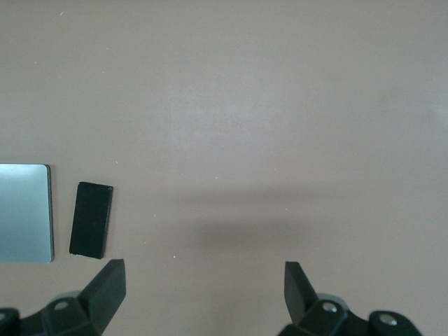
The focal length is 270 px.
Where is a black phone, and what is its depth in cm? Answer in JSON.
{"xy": [94, 197], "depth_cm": 56.1}
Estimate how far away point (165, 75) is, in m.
0.550
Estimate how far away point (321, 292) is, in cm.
57.9
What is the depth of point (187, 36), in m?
0.543
